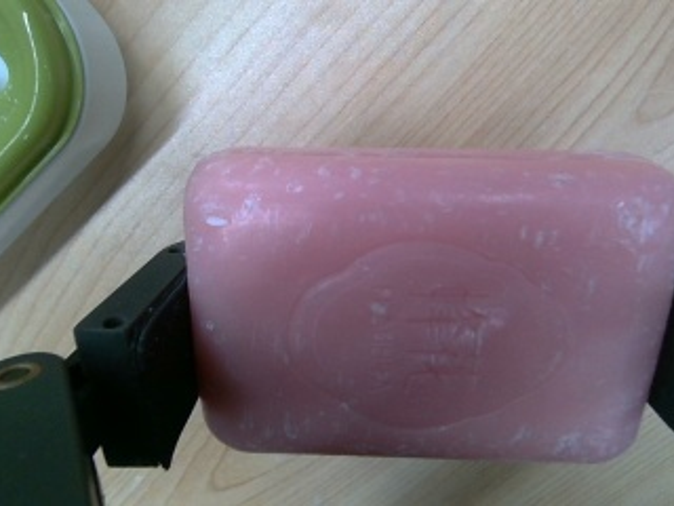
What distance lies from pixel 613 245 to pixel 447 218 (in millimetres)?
23

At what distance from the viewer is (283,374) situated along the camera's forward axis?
0.237ft

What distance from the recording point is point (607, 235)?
6.0cm

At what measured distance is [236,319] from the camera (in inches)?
2.77

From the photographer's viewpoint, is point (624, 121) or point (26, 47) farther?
point (624, 121)

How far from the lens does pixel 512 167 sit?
62 mm

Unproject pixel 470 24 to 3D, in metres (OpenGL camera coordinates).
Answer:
(0.034, 0.059, -0.115)

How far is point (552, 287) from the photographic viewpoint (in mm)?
63

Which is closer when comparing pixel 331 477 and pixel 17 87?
pixel 17 87

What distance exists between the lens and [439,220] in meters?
0.062

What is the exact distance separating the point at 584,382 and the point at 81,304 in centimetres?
14.0

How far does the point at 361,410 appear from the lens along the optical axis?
0.239 feet

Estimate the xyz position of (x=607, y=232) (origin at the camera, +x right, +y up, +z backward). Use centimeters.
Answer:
(3.7, 0.3, -6.0)

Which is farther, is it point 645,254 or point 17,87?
point 17,87

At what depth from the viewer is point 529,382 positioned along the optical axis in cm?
6.9

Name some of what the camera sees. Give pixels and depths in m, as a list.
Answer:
- pink soap bar (432, 306): 0.066 m

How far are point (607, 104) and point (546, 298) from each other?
8.3 centimetres

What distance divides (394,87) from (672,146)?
7.8 cm
